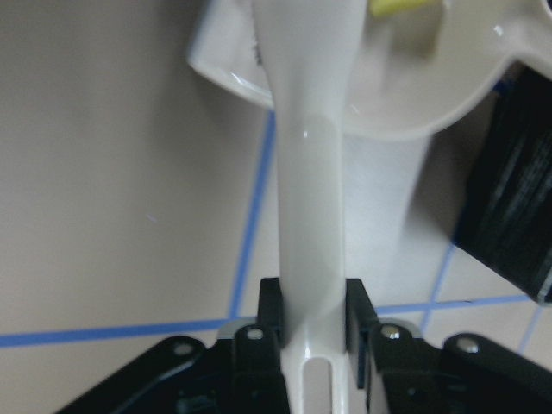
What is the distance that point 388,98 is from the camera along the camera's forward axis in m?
0.312

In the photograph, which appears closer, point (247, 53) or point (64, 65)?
point (64, 65)

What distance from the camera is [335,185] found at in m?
0.134

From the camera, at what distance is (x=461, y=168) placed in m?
0.375

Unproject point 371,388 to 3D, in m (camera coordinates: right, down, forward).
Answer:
(0.022, 0.046, 0.102)

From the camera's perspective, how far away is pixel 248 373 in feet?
0.294

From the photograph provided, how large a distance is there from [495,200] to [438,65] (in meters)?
0.168

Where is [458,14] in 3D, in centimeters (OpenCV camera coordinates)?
(13.2, -14.5, 30.3)

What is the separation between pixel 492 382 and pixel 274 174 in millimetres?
221

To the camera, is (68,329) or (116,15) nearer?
(116,15)

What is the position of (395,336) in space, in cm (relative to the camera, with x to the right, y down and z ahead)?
(3.1, 3.6, 11.1)

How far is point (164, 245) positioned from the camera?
28.2 cm

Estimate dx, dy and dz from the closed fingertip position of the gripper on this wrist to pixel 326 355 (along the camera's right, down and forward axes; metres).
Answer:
(0.003, 0.012, -0.023)

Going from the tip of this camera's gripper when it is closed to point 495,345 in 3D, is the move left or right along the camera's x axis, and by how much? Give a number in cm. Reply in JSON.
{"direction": "right", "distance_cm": 4.4}

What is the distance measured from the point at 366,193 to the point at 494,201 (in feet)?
0.518

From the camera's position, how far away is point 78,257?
261mm

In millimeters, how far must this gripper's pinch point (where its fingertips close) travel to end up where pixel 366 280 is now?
228

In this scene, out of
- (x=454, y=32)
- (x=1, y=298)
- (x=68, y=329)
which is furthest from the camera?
(x=454, y=32)

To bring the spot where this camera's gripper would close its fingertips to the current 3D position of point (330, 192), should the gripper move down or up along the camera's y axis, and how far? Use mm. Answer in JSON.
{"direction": "up", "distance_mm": 43}

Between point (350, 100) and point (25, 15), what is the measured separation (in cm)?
20.6

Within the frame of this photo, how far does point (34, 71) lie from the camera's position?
0.217 m

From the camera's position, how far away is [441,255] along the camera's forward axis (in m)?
0.407

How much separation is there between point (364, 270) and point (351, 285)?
0.750ft

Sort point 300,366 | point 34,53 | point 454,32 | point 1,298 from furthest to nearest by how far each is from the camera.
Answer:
1. point 454,32
2. point 1,298
3. point 34,53
4. point 300,366

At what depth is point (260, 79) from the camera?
27.0 cm

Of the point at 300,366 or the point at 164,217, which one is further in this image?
the point at 164,217

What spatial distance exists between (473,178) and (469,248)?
8.0 cm
